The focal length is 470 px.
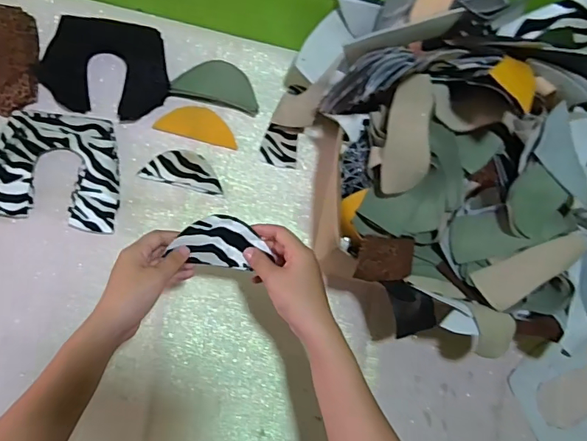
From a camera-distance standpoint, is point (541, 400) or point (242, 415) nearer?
point (242, 415)

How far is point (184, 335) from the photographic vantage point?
0.550 m

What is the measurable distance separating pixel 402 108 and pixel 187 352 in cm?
36.3

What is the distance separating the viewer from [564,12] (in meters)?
0.558

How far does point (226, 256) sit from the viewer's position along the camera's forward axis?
48.2 cm

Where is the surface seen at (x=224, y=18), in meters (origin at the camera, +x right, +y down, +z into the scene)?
(-0.101, -0.276, 0.669)

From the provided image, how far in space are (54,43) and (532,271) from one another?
2.078 feet

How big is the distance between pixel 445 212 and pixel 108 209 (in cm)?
39.8

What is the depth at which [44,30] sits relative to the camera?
609 mm

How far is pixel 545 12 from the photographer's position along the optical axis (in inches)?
22.00

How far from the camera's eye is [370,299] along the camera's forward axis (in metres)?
0.615

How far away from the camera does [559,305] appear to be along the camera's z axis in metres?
0.541

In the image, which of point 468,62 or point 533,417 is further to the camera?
point 533,417

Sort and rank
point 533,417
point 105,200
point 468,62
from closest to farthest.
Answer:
point 468,62, point 105,200, point 533,417

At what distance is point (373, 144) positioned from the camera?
0.547 meters

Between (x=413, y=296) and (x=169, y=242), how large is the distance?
0.867ft

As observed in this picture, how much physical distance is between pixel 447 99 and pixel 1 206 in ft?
1.704

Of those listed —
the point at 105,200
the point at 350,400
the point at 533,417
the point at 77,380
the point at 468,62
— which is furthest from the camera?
the point at 533,417

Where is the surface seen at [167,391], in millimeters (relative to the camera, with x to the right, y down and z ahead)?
(-152, 204, 526)

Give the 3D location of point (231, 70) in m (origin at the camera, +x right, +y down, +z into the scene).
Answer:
(-0.087, -0.197, 0.636)

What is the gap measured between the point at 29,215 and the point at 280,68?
0.391m

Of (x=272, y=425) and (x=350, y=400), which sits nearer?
(x=350, y=400)

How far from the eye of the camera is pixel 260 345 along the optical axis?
0.575 metres
